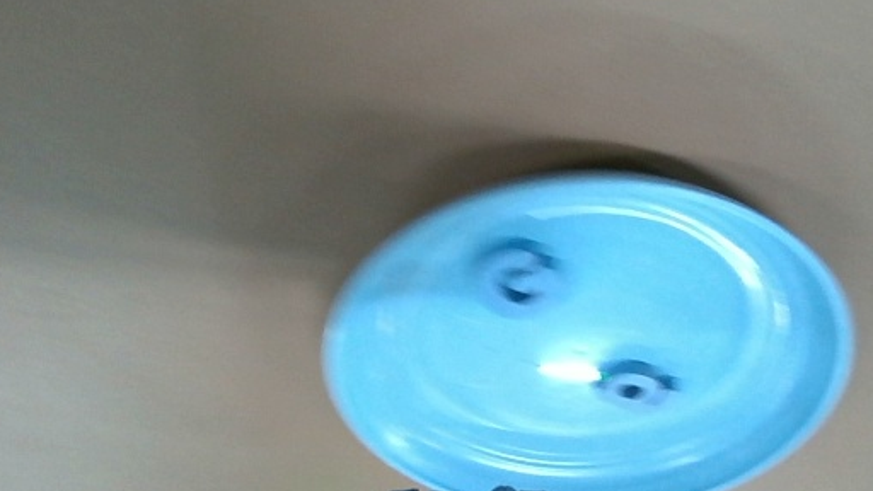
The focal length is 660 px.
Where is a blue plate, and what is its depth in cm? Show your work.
Pixel: (614, 343)
Edges: (324, 345), (853, 345)
Size in pixels = 853 - 324 = 529 px
Real size: about 19.3 cm
Depth = focal length * real size / size in pixels = 660 * 19.3 / 529 = 24.1 cm
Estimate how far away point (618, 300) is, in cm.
25.0
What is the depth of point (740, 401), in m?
0.281
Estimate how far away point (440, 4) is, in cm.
18.3
